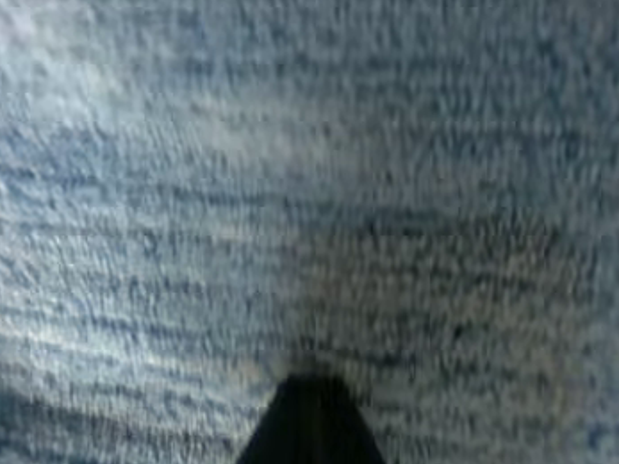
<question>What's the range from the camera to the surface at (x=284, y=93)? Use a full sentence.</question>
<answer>The z-distance from the camera to the surface at (x=284, y=93) is 7.5 cm.</answer>
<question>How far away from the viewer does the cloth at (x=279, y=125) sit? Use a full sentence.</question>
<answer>Looking through the camera, the cloth at (x=279, y=125) is about 7.7 cm away.</answer>
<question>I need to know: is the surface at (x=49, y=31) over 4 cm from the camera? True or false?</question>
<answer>True.</answer>
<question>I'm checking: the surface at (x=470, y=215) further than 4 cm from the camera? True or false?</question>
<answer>True.</answer>
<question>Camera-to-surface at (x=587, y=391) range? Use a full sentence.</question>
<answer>The distance between the lens and the surface at (x=587, y=391) is 8.7 cm.</answer>
